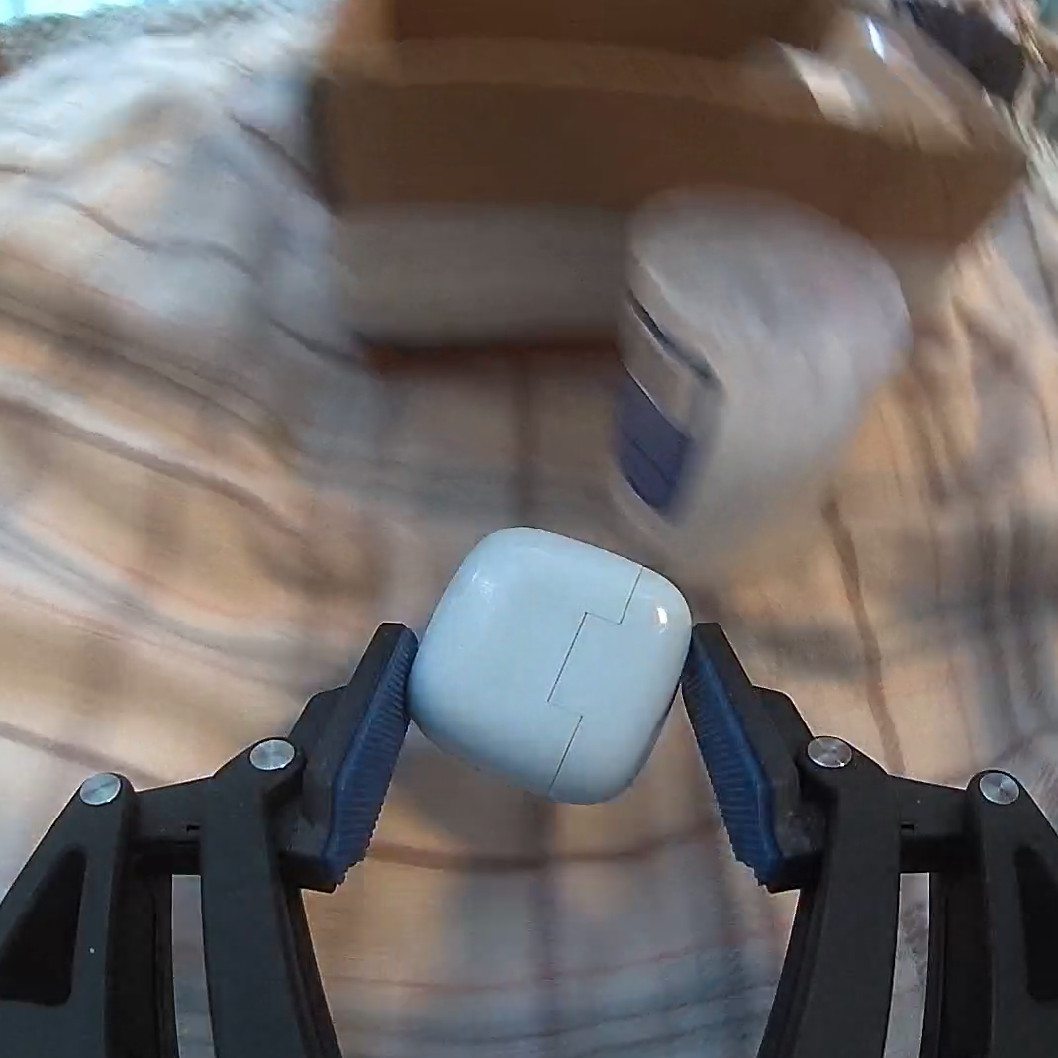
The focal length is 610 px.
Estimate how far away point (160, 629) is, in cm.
12.0
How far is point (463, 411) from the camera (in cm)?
19.0
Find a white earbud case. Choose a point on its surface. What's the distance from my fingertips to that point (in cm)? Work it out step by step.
Where the fingertips would meet: at (544, 642), depth ≈ 13.1 cm
White earbud case: at (553, 662), depth ≈ 10.2 cm
Forward = object depth − fingertip depth = 10.2 − 13.1 = -2.9 cm
Right of the fingertips ≈ 0.2 cm
Down from the fingertips ≈ -0.4 cm
Straight-line distance = √(forward² + right² + down²) = √((-2.9)² + 0.2² + (-0.4)²) = 2.9 cm
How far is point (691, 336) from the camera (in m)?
0.11
